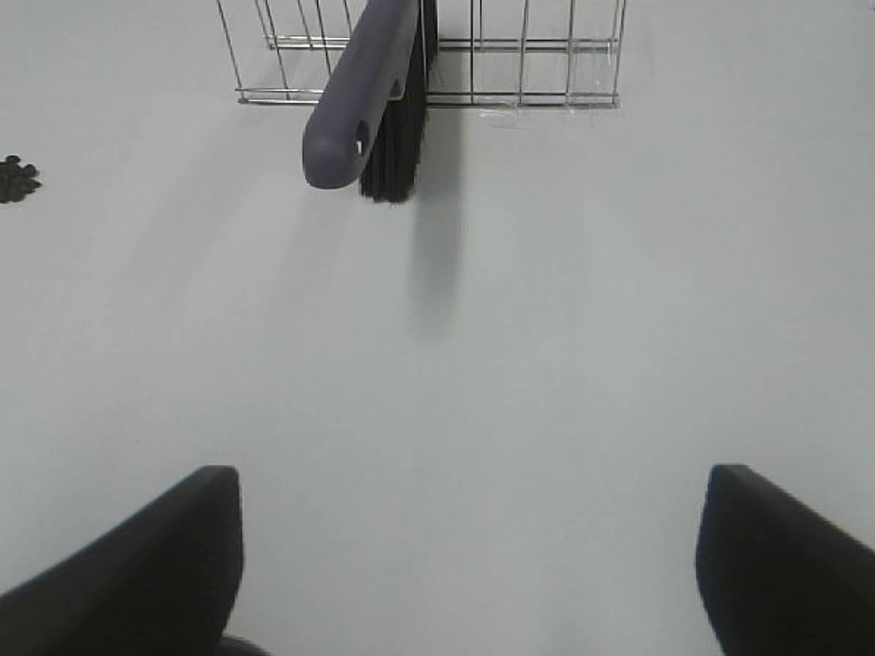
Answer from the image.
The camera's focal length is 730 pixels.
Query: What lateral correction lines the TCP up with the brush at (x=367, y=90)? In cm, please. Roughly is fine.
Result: left: 5 centimetres
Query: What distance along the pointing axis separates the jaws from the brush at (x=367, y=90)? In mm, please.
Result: 288 millimetres
